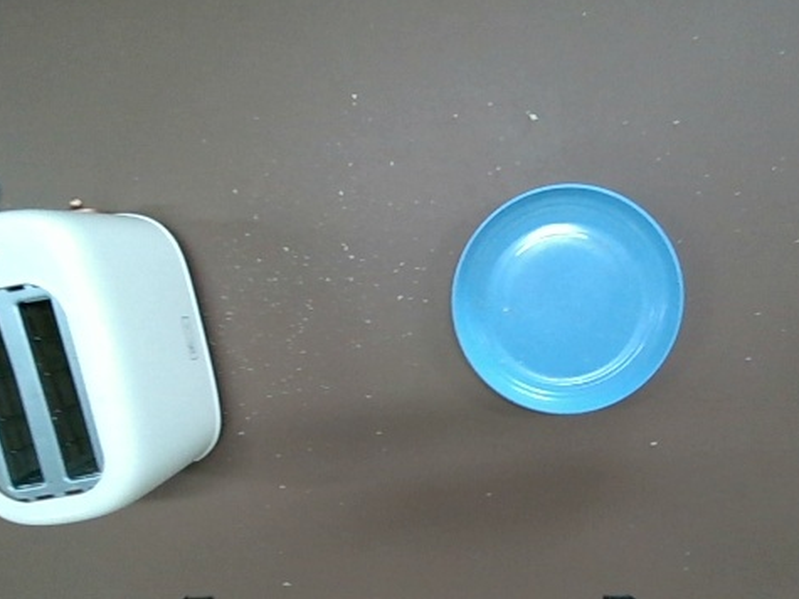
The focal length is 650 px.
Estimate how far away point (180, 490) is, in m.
0.627
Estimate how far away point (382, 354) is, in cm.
59.9
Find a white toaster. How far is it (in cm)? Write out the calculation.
Pixel: (61, 318)
Edge pixels: (31, 211), (111, 510)
Size in the image = √((111 - 31)² + (510 - 211)²) = 310 px
Real size ≈ 21.1 cm
Depth = focal length × real size / size in the image = 650 × 21.1 / 310 = 44.2 cm
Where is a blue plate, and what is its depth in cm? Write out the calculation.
Pixel: (569, 276)
Edge pixels: (453, 298), (683, 298)
Size in the image = 683 - 453 = 230 px
Real size ≈ 19.7 cm
Depth = focal length × real size / size in the image = 650 × 19.7 / 230 = 55.7 cm
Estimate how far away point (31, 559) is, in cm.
64.5
